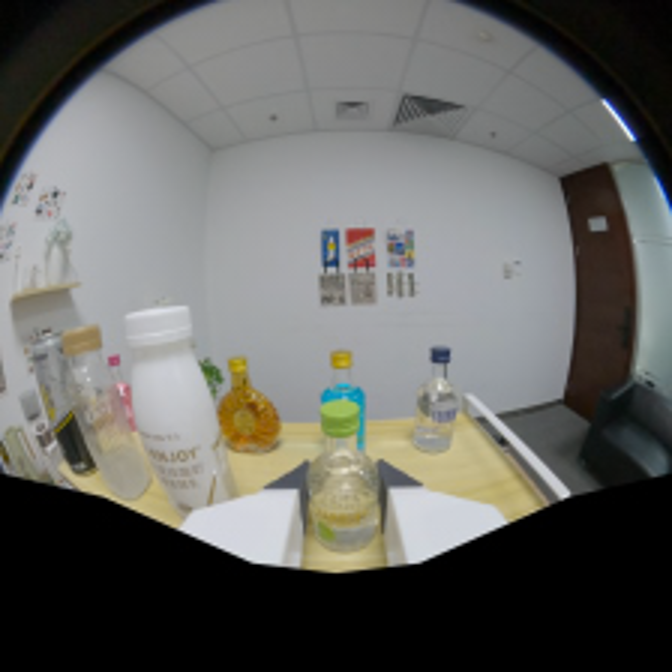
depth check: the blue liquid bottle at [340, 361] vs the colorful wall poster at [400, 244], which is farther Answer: Given the blue liquid bottle at [340, 361] and the colorful wall poster at [400, 244], the farther one from the lens is the colorful wall poster.
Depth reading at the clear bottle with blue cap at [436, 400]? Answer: The depth of the clear bottle with blue cap at [436, 400] is 8.3in.
